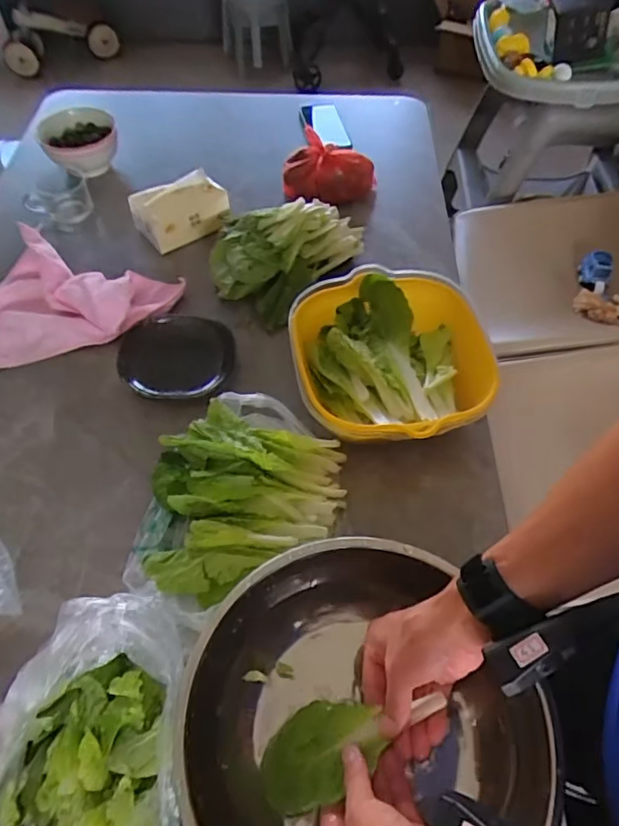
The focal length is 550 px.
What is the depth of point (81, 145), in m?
0.905
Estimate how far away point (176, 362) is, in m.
0.710
